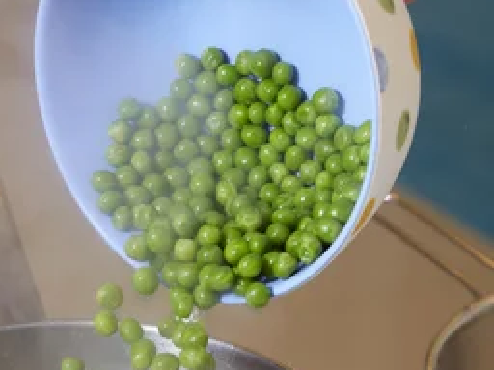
real distance the blue bowl @ (228,10) to point (288,114) - 4.7 centimeters.
point (330,105) distance from viewpoint - 79.0 centimeters.
3D distance between point (91,62) and point (284,224) - 9.2 centimeters.
range to the blue bowl - 81.5 centimeters.
